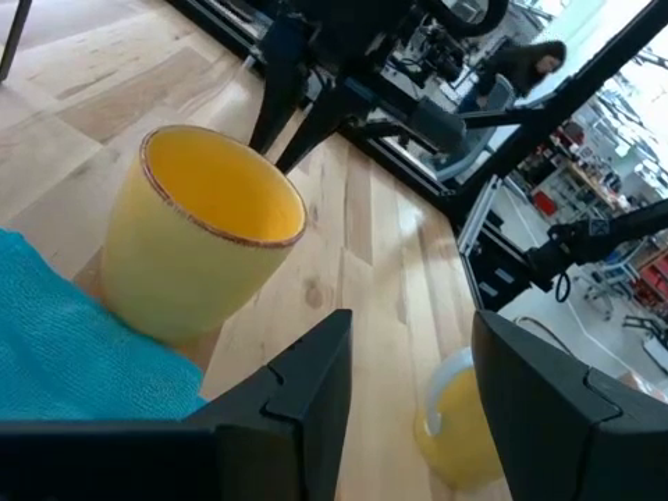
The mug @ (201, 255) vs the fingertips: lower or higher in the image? higher
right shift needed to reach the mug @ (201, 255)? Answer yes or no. no
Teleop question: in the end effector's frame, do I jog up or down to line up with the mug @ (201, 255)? down
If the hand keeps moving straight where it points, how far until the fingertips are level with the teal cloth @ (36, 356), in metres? 0.08 metres
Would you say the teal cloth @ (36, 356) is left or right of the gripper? left
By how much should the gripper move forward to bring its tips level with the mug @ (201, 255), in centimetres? 11 centimetres
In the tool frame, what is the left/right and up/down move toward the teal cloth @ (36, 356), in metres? 0.17 metres left, then 0.06 metres down
